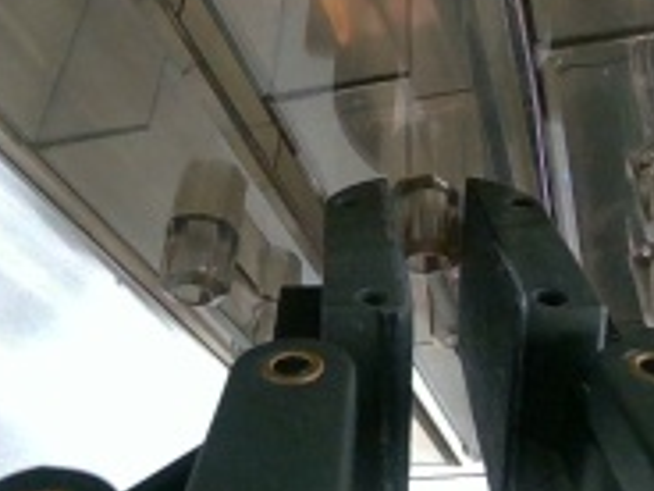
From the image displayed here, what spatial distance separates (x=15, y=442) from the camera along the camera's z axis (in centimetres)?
10.8

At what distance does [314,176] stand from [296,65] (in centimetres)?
1.7

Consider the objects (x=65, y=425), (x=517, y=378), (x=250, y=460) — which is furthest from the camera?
(x=65, y=425)

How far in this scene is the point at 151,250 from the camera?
11.3cm

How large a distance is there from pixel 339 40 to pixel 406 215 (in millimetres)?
27

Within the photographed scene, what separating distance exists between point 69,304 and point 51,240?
10 millimetres

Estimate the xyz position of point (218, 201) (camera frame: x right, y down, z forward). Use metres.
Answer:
(-0.013, -0.006, 0.095)

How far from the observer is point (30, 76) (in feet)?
0.264

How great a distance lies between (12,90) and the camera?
3.24 inches

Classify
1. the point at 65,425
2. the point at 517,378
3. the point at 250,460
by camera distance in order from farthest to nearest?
the point at 65,425, the point at 517,378, the point at 250,460

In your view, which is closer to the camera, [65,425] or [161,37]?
[161,37]

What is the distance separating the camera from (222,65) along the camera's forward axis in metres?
0.076

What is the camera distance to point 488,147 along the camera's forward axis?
0.276ft

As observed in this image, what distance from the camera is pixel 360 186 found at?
3.62 inches

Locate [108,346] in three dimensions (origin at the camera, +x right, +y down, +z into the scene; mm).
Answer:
(-32, 15, 115)

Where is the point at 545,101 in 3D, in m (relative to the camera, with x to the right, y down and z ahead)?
(0.022, -0.015, 0.077)

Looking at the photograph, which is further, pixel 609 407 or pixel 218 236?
pixel 218 236

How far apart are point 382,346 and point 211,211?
3.0 centimetres

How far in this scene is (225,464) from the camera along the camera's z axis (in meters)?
0.058

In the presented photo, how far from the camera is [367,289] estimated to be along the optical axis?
0.080m

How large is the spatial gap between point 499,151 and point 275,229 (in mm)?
31

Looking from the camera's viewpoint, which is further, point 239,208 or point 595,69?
point 239,208

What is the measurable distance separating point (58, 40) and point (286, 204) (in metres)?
0.032
